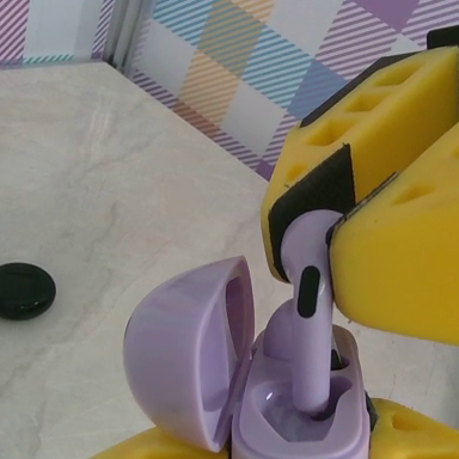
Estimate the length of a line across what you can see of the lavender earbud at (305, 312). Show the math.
Physical size ≈ 3.1 cm
Endpoints: (299, 409), (312, 211)
Size in pixels = √((312 - 299)² + (409 - 211)²) = 198 px
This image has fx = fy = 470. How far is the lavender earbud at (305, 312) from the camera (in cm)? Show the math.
Depth = focal length · physical size / size in pixels = 470 · 3.1 / 198 = 7.4 cm
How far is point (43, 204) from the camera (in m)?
0.440
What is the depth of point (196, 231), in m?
0.521
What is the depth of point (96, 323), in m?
0.374
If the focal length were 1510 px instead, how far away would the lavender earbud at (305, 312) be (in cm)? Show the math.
Depth = focal length · physical size / size in pixels = 1510 · 3.1 / 198 = 23.6 cm
